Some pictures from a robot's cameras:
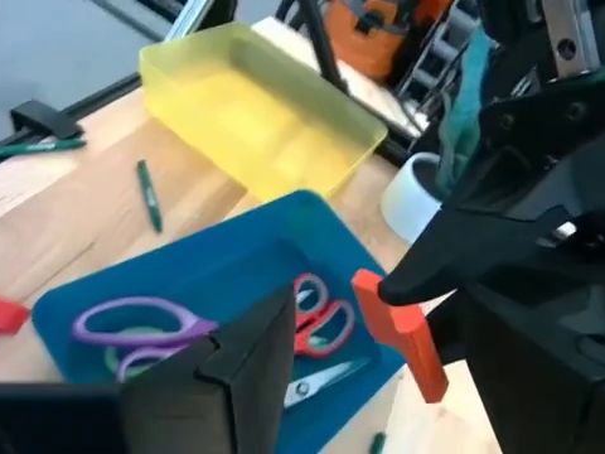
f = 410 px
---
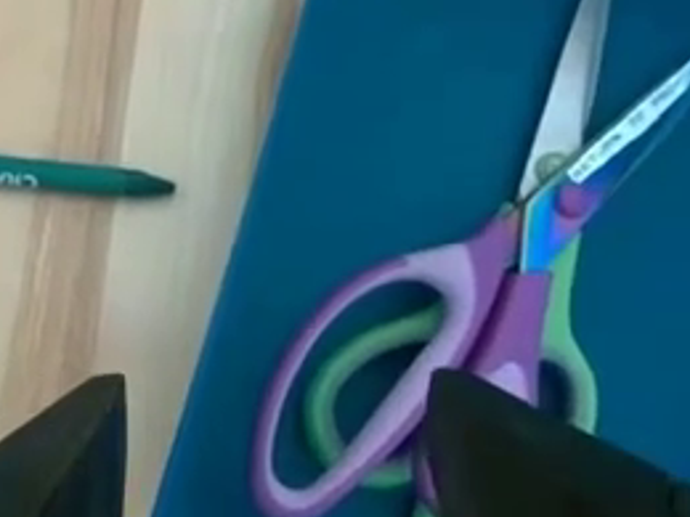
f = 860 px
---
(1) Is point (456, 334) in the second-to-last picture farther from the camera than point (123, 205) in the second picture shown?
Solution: No
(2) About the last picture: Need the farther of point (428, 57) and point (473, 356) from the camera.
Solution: point (428, 57)
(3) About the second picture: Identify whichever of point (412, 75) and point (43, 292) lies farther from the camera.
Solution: point (412, 75)
